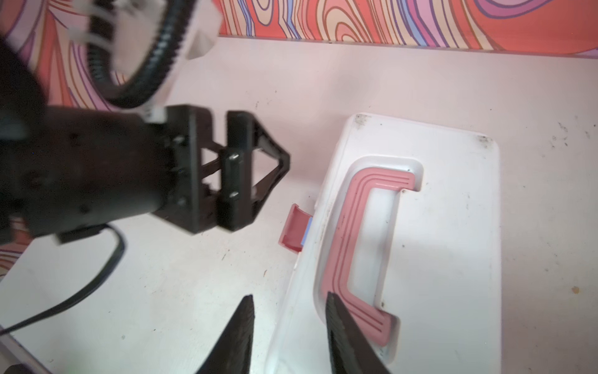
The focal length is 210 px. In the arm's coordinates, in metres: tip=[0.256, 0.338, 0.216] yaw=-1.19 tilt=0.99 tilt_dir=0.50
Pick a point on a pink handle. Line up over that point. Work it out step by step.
Pink handle: pixel (372, 320)
Going straight down, the gripper lands at: (305, 307)
Gap right in the image ~ 0.051 m
Gap up in the image ~ -0.008 m
Image right, in the arm's axes = (cos(yaw), sin(yaw)) = (cos(-1.19), sin(-1.19)) = (0.372, -0.928)
Image up, in the arm's axes = (-sin(yaw), cos(yaw)) = (0.928, 0.372)
Move = gap right * image right + gap up * image up = 0.051 * (0.372, -0.928) + (-0.008) * (0.928, 0.372) = (0.012, -0.050) m
Goal = tip + move = (0.256, 0.338) + (0.012, -0.050) = (0.268, 0.288) m
Distance to move = sqrt(0.012**2 + (-0.050)**2) = 0.051 m
Already lined up (within 0.02 m)? 0.051 >= 0.02, so no
